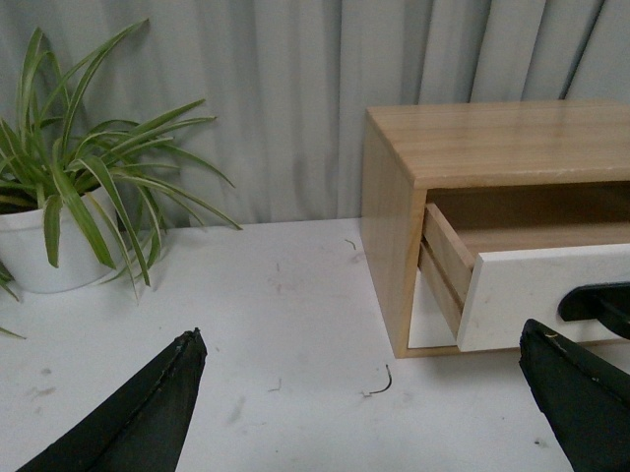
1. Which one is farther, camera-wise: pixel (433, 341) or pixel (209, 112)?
pixel (209, 112)
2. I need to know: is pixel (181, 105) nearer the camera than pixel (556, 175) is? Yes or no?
no
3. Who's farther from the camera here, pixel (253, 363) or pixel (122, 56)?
pixel (122, 56)
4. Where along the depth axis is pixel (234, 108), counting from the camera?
roughly 592mm
